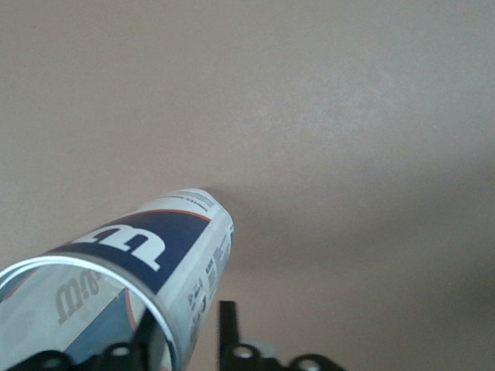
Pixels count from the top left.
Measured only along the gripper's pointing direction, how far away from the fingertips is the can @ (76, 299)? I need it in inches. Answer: Something like 1.0 inches.
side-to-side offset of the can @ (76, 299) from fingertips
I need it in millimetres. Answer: 58 millimetres left, roughly.
